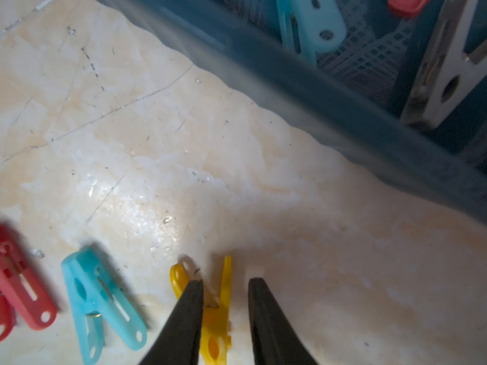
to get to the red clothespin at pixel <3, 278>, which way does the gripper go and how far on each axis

left: 107mm / up: 4mm / forward: 5mm

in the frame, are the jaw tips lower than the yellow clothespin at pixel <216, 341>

no

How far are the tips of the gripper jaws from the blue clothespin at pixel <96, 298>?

approximately 62mm

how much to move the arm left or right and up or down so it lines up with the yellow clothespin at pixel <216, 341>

left: 3mm / down: 23mm

